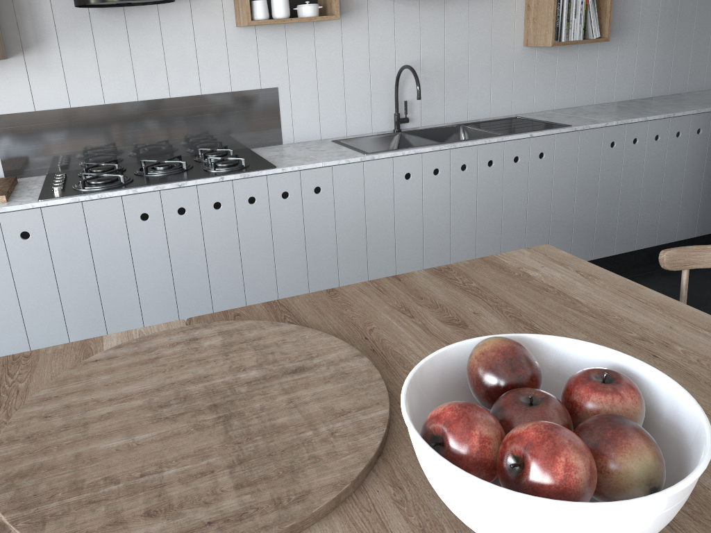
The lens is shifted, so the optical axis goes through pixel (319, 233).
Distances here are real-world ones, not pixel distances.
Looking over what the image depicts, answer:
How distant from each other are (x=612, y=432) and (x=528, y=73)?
11.1 feet

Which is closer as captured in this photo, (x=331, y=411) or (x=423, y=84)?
(x=331, y=411)

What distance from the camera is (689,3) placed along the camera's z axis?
390 cm

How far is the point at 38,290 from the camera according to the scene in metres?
2.49

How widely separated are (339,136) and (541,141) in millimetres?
1048

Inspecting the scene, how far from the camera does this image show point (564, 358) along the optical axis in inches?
31.6

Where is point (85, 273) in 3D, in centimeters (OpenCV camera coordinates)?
(-97, 17, 253)

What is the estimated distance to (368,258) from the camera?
2967mm

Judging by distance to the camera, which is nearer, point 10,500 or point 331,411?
point 10,500

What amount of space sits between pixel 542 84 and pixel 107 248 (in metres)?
2.68

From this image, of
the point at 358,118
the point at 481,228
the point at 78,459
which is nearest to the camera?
the point at 78,459

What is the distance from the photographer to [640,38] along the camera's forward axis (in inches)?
152

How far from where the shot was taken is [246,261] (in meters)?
2.76

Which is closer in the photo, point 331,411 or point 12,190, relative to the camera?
point 331,411

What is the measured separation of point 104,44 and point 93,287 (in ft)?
3.72

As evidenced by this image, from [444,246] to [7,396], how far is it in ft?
7.72

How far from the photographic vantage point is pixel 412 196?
2.96 metres

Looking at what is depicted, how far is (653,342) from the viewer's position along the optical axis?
1090 mm

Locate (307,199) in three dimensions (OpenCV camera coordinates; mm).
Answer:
(-56, -154, 2774)

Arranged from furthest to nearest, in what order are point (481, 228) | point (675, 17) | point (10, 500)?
point (675, 17), point (481, 228), point (10, 500)

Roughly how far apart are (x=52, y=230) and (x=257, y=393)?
1768 millimetres

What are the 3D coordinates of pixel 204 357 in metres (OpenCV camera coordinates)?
(-0.21, 0.22, 1.11)

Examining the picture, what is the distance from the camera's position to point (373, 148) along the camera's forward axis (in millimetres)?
3304
